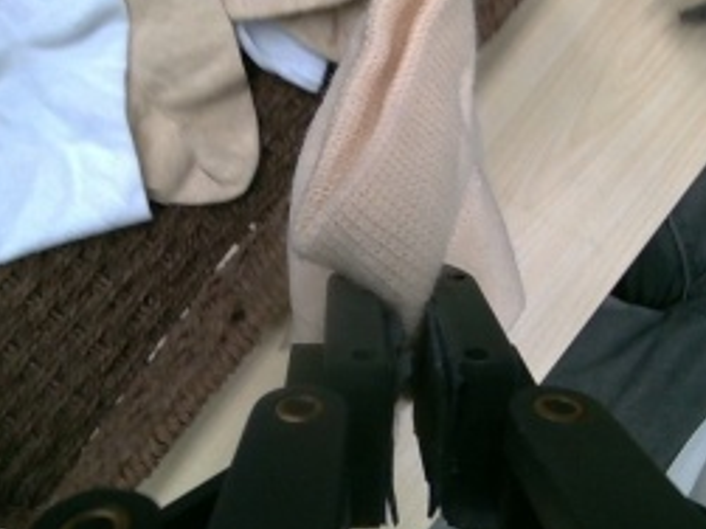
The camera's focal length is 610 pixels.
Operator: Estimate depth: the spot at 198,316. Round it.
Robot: 0.25 metres
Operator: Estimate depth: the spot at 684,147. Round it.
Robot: 0.35 metres
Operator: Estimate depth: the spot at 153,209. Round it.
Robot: 0.28 metres
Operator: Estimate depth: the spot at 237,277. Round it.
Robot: 0.24 metres
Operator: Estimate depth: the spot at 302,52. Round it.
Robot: 0.28 metres
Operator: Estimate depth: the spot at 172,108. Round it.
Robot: 0.27 metres
